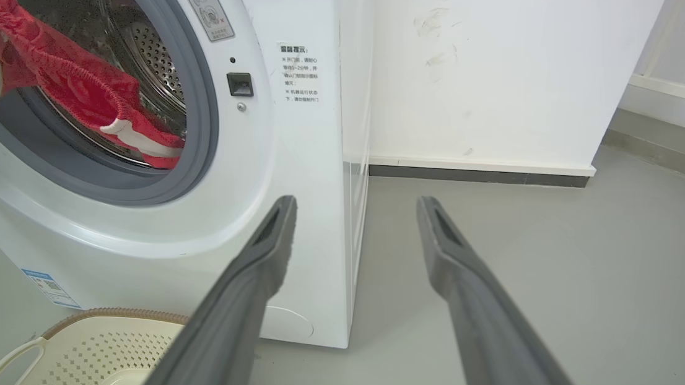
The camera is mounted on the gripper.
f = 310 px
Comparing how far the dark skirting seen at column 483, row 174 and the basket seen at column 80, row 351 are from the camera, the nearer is the basket.
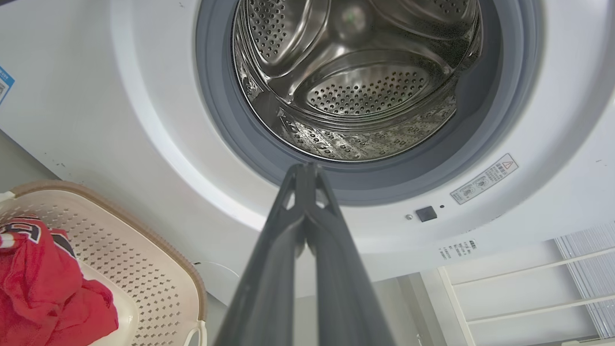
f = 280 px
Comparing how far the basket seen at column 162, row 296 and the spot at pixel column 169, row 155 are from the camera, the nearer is the spot at pixel column 169, row 155.
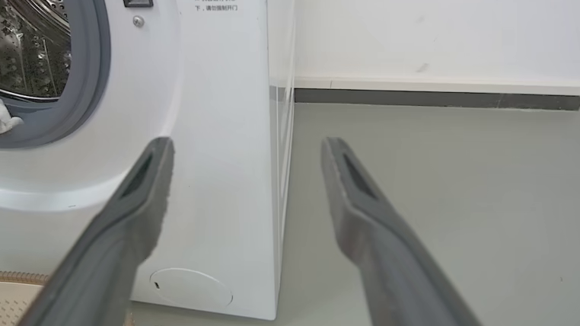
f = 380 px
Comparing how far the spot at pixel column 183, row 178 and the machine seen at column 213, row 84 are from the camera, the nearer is the machine seen at column 213, row 84.
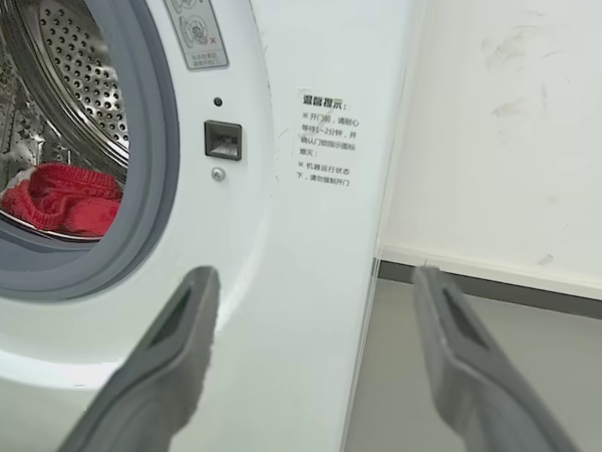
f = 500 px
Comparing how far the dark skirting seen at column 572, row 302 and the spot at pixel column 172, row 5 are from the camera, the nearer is the spot at pixel column 172, row 5.
